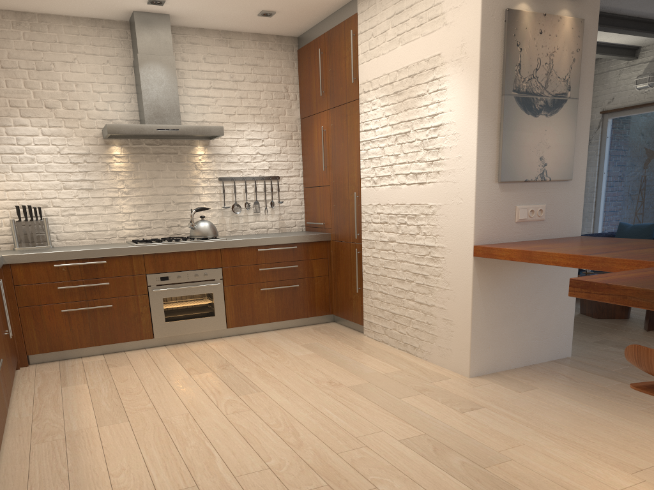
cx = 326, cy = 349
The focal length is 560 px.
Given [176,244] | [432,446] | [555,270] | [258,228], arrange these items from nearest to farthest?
[432,446] < [555,270] < [176,244] < [258,228]

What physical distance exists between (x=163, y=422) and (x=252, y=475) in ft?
3.09

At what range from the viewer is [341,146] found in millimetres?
5050

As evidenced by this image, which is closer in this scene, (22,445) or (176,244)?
(22,445)

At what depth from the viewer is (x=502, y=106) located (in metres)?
3.49

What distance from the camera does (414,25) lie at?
3.87m

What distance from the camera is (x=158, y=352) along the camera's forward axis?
4876 mm

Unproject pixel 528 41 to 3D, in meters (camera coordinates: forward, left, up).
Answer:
(3.46, -1.25, 1.91)

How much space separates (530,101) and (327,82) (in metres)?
2.18

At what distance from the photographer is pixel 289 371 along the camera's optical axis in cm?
421

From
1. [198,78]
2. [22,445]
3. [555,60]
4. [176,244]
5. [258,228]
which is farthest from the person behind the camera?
[258,228]

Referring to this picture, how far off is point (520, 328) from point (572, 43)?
6.22 feet

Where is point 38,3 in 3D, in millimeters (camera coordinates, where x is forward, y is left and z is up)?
(4376, 2271, 2716)

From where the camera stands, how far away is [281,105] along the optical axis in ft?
18.5

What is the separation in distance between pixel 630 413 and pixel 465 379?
104cm

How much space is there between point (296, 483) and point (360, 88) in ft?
11.5

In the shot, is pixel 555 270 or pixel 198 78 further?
pixel 198 78

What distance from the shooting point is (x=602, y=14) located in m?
5.88

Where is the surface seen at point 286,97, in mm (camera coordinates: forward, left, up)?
(5633, 410, 2546)

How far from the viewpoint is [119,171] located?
5.11 metres

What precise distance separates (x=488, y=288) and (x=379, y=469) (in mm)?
1740

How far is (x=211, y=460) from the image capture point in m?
2.80

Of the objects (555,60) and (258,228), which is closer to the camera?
(555,60)
